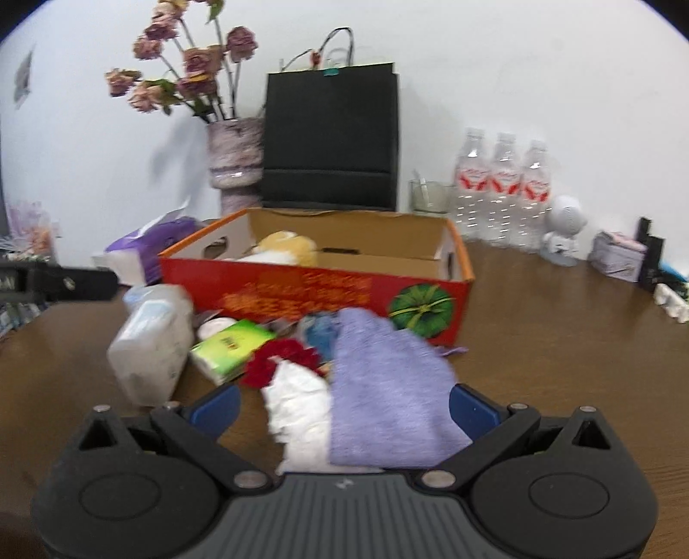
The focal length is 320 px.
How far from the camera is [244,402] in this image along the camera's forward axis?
22.9 centimetres

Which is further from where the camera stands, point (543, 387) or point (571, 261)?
point (571, 261)

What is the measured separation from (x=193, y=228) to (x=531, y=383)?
20.08 inches

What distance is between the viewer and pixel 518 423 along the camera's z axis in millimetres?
75

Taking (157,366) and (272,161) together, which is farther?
(272,161)

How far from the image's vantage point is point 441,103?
50.2 cm

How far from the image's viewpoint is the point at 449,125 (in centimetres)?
51.9

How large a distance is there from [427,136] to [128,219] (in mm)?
950

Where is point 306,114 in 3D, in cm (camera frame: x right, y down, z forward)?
(-6.9, -34.8, 49.1)

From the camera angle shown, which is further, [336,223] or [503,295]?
[336,223]

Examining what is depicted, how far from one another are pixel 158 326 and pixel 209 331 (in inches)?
3.31

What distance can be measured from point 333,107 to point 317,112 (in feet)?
0.10

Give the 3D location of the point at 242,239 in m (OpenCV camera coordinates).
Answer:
(-0.164, -0.112, 0.486)

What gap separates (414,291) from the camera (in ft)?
0.87

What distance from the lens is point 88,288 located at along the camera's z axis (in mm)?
135

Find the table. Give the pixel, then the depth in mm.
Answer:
(560, 344), 290 mm

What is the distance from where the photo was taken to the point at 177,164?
724mm

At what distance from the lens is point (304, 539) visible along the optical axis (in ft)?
0.13
